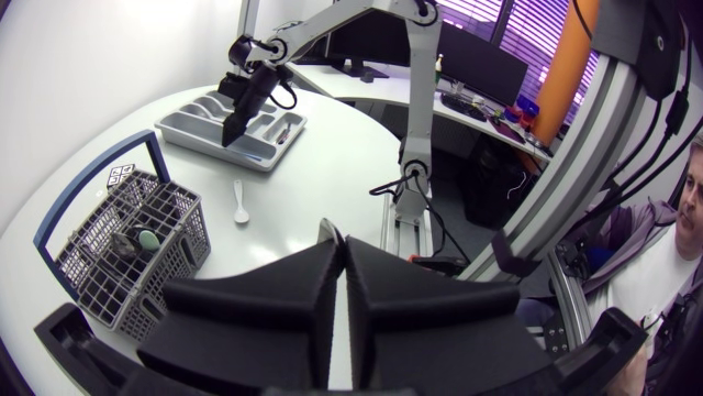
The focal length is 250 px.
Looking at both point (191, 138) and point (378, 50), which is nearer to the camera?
point (191, 138)

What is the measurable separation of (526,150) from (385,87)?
3.268ft

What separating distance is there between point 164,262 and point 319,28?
0.406m

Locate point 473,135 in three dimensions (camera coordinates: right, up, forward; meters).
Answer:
(1.243, 0.408, 2.071)

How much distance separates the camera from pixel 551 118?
1.493m

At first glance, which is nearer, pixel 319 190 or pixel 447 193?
pixel 319 190

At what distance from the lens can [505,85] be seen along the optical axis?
1471mm

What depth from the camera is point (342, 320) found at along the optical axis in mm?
326

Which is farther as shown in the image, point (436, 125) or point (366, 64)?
point (436, 125)

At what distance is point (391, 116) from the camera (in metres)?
2.137

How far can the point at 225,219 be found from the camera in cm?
41.8

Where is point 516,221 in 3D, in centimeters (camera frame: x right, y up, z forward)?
(13.2, -3.2, 15.2)

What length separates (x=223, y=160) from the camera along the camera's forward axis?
54.3 centimetres

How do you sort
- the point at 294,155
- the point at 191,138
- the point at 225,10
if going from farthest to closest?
the point at 225,10 > the point at 294,155 > the point at 191,138

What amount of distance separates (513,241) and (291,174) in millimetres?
479

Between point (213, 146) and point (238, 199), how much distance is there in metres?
0.146

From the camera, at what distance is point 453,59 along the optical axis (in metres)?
1.489

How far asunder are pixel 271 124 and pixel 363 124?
0.346m

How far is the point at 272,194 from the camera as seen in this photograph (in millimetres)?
498

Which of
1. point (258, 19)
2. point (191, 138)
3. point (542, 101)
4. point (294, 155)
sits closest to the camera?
point (191, 138)

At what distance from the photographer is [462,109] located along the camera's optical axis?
140.4 cm

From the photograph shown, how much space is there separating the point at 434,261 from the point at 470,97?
1944 mm

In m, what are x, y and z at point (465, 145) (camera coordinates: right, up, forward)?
(1.176, 0.320, 2.140)
